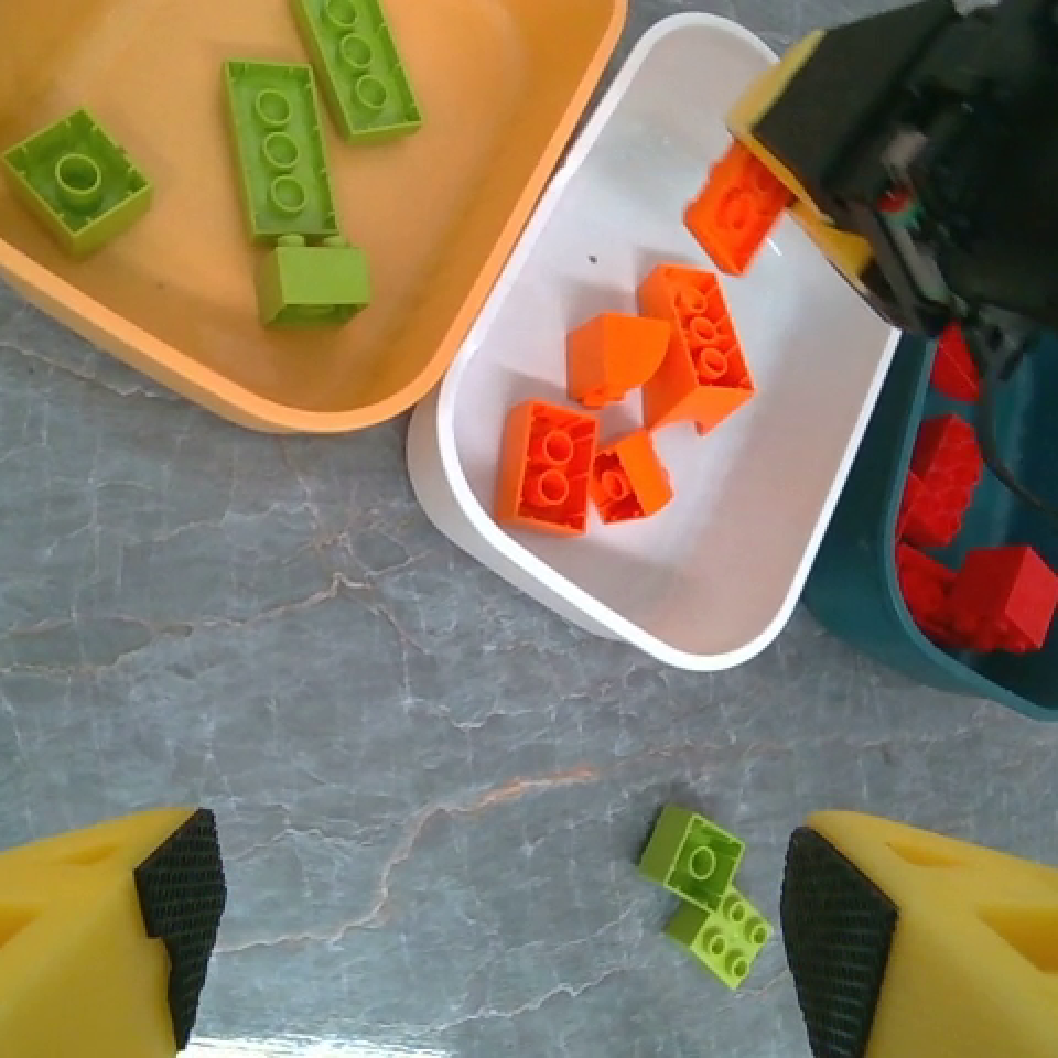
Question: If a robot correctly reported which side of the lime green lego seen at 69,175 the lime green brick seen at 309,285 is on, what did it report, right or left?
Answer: Right

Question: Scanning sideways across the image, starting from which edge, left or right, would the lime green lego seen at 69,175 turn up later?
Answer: Right

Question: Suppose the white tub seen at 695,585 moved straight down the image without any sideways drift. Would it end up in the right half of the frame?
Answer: Yes

